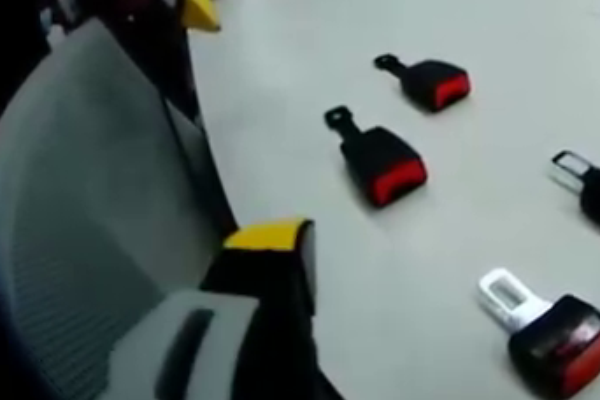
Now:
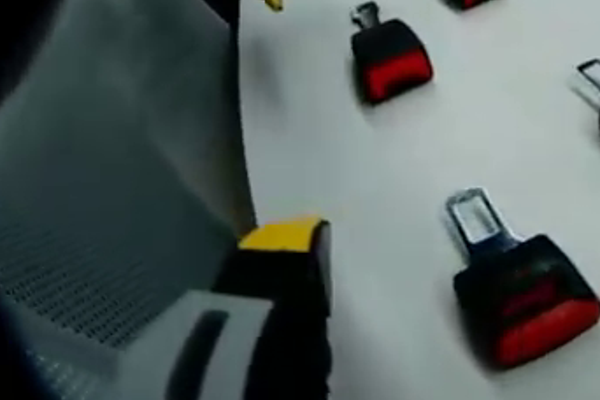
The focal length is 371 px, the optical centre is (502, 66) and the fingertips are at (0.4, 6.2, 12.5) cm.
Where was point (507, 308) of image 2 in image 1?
[557, 351]
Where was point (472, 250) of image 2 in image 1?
[511, 317]
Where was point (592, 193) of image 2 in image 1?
[587, 258]
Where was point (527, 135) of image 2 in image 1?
[522, 221]
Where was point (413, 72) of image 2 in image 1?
[410, 178]
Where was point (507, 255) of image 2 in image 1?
[547, 313]
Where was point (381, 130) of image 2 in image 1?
[392, 232]
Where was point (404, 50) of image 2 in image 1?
[399, 158]
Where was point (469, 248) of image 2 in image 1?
[507, 316]
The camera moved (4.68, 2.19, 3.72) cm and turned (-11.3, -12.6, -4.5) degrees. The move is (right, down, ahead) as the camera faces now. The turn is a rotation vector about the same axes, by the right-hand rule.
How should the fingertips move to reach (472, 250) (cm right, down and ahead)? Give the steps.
In image 1: (511, 317)
Lens distortion: large, but it mostly cancels out here
With the camera's turn undone = (511, 317) rotated by (11.3, 12.6, 4.5) degrees = (574, 229)
Parallax in x = 574 - 472 = 102 px
Pixels from centre = 574 - 502 = 72 px
Depth = (focal length · move right - pixels from centre · move ahead) / parallax = (371 · 4.68 - 72 · 3.72) / 102 = (1736.28 - 267.84) / 102 = 1468.44 / 102 = 14.4 cm
Right of the camera ≈ -1.3 cm
Down from the camera ≈ 7.8 cm
Offset = (right, down, depth) - fingertips = (-1.3, 7.8, 14.4) - (0.4, 6.2, 12.5) = (-1.7, 1.6, 1.9) cm
Is that point where the fingertips would close? no
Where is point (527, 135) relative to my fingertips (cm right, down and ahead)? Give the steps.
In image 1: (522, 221)
Lens distortion: small
With the camera's turn undone = (522, 221) rotated by (11.3, 12.6, 4.5) degrees = (593, 148)
Parallax in x = 593 - 527 = 66 px
Pixels from centre = 593 - 502 = 91 px
Depth = (focal length · move right - pixels from centre · move ahead) / parallax = (371 · 4.68 - 91 · 3.72) / 66 = (1736.28 - 338.52) / 66 = 1397.76 / 66 = 21.2 cm
Right of the camera = (x - centre x) · depth / focal length = (527 - 502) · 21.2 / 371 = 1.4 cm
Down from the camera = (y - centre y) · depth / focal length = (135 - 66) · 21.2 / 371 = 3.9 cm
Offset = (right, down, depth) - fingertips = (1.4, 3.9, 21.2) - (0.4, 6.2, 12.5) = (1.0, -2.3, 8.7) cm
Is that point where the fingertips would close? no
